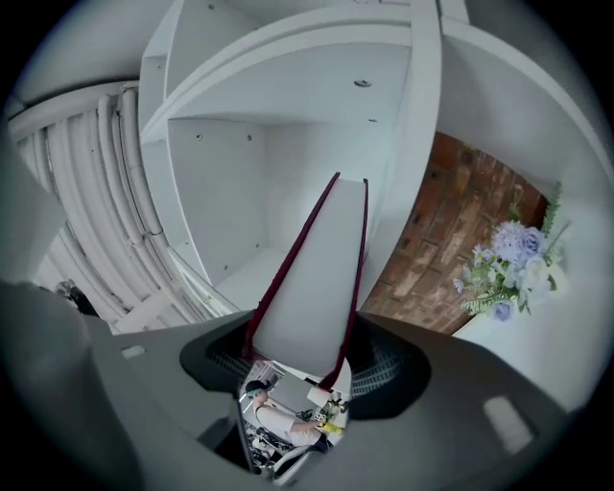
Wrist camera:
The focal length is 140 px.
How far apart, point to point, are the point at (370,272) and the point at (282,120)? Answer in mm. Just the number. 336
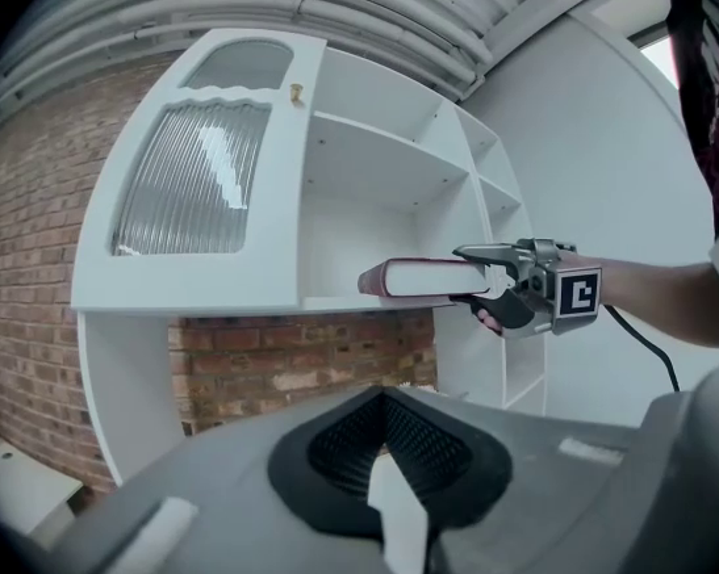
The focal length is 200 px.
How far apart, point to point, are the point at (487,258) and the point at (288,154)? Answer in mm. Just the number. 297
